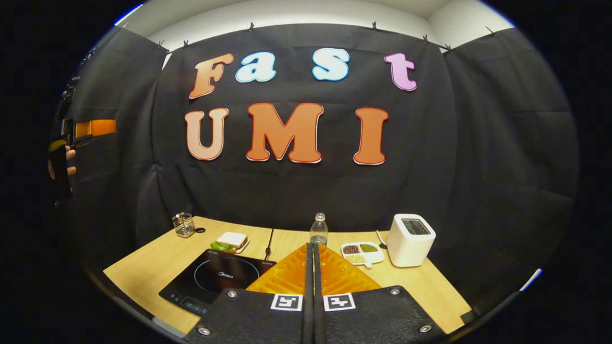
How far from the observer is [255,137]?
0.834 m

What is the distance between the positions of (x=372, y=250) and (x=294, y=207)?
0.452 metres

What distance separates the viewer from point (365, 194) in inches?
33.79

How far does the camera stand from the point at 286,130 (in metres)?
0.820

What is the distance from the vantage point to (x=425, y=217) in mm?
847

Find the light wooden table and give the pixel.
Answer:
[433, 288]

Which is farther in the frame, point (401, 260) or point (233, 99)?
point (233, 99)

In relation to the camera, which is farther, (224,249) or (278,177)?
(278,177)

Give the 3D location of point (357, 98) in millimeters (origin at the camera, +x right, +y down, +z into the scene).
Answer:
(250, -407, 774)

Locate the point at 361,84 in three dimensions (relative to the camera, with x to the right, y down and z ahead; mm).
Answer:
(275, -492, 761)

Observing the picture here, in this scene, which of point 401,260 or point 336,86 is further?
point 336,86

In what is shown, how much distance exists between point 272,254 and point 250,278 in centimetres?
22.4

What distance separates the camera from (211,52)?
2.552 ft

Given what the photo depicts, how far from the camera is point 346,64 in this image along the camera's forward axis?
749 millimetres

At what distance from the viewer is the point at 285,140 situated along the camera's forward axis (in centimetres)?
82.8

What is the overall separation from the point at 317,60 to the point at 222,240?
1.040m

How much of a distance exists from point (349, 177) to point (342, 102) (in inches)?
16.32

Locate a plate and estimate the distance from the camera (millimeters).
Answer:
[244,245], 614 millimeters

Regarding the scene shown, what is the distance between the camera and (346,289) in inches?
3.05
